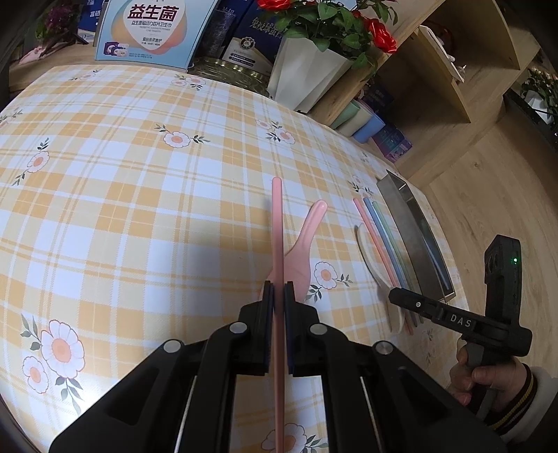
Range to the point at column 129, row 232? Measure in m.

0.133 m

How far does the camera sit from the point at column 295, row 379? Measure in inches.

5.4 in

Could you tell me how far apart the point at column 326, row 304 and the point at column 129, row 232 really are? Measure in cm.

18.1 cm

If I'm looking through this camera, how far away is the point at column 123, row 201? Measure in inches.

5.5 in

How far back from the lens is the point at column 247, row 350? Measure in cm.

7.0 cm

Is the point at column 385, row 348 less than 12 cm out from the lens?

yes

